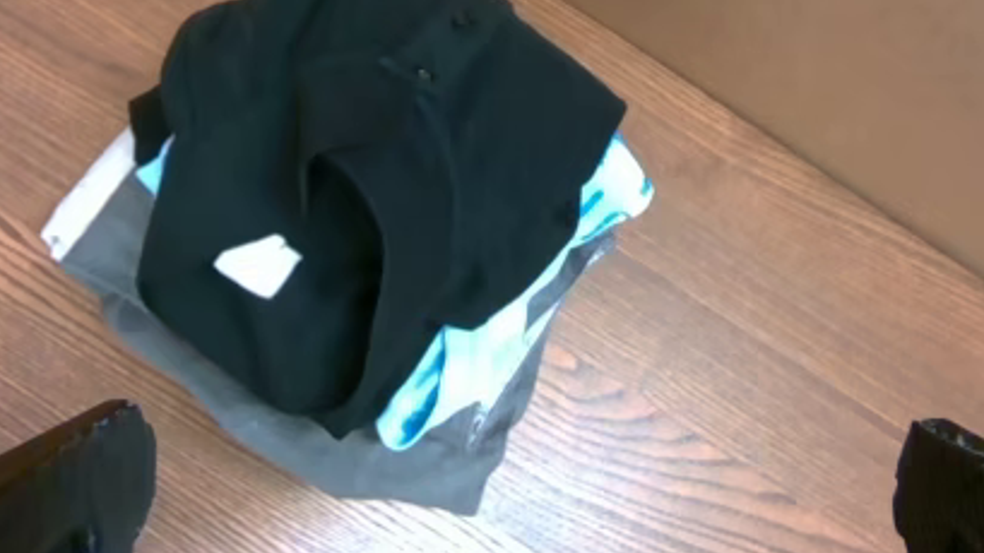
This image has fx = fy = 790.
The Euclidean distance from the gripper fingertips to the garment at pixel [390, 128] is 26.2 cm.
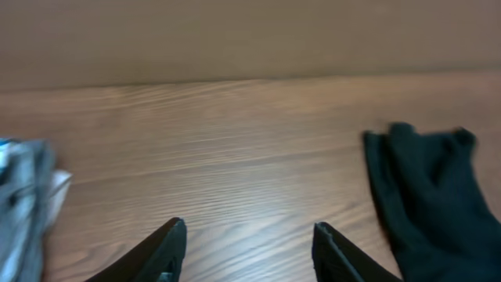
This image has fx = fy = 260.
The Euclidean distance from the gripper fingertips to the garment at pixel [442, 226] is 40.2 cm.
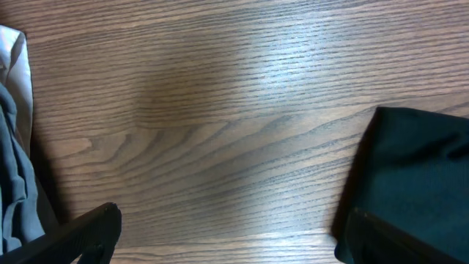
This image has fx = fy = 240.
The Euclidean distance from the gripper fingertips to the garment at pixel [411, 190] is 20.9 cm.
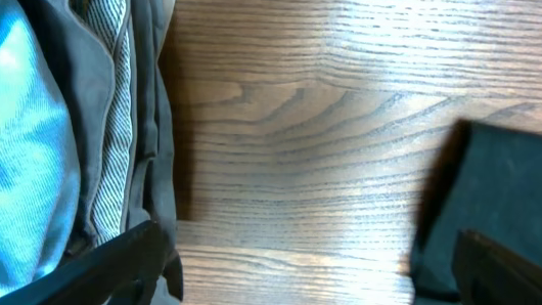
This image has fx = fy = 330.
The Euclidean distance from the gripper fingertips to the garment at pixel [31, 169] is 11.9 cm.
